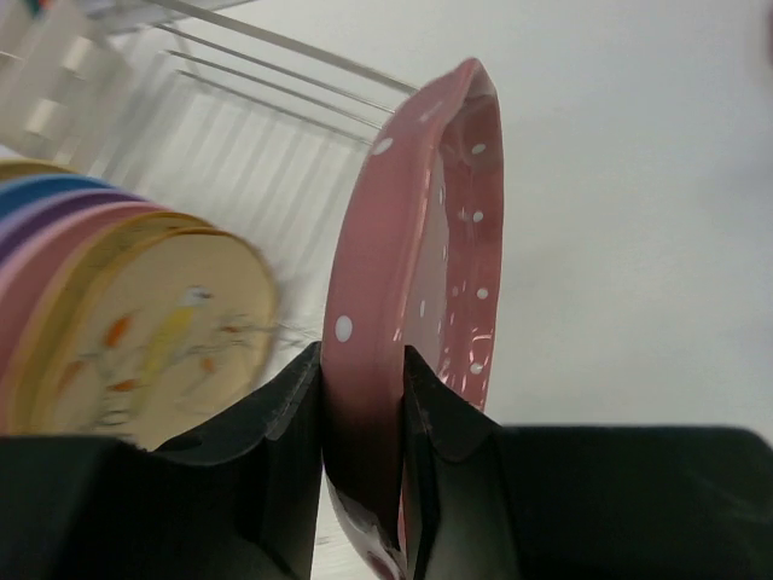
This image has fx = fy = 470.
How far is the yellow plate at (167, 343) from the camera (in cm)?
32.2
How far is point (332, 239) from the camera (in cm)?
46.3
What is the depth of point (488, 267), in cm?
25.7
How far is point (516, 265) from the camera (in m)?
0.450
